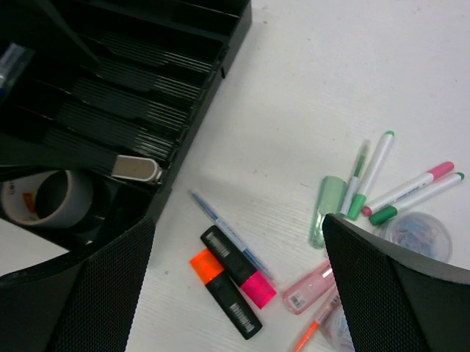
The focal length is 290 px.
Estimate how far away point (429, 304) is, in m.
0.07
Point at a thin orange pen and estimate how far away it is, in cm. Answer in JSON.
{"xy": [332, 301], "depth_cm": 30.9}
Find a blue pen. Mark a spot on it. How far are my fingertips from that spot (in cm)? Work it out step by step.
Where the fingertips would meet: at (238, 215), depth ≈ 14.9 cm
Blue pen: at (219, 221), depth ≈ 33.9 cm
Forward = object depth − fingertip depth = 33.9 − 14.9 = 19.0 cm
Right of the fingertips ≈ -2.4 cm
Down from the fingertips ≈ 3.0 cm
Straight-line distance = √(forward² + right² + down²) = √(19.0² + (-2.4)² + 3.0²) = 19.4 cm
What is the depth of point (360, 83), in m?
0.38
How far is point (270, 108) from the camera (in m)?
0.39
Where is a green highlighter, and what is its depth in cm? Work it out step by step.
Pixel: (328, 202)
Opposite edges: (315, 248), (336, 176)
Size in pixels = √((336 − 315)² + (248 − 176)²) = 75 px
Physical size ≈ 8.7 cm
Distance from the camera = focal length × physical size / size in pixels = 290 × 8.7 / 75 = 33.6 cm
